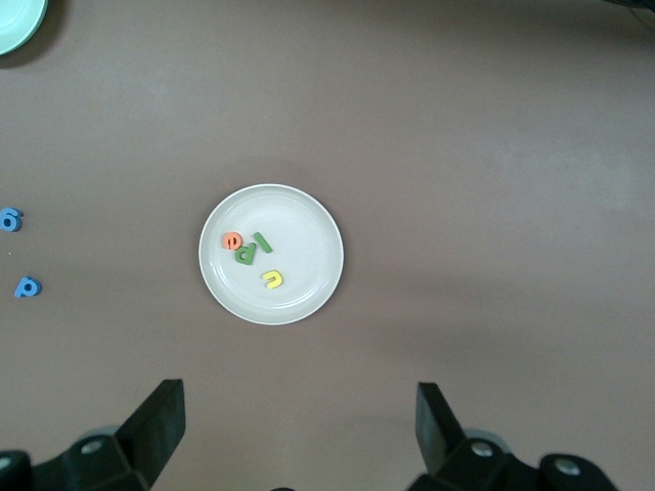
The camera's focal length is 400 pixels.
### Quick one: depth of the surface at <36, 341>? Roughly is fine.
59 cm

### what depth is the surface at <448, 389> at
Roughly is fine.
61 cm

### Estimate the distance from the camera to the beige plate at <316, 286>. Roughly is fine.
57 cm

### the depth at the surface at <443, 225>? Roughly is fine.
57 cm

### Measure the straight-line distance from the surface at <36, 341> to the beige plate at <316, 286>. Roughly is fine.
43 cm

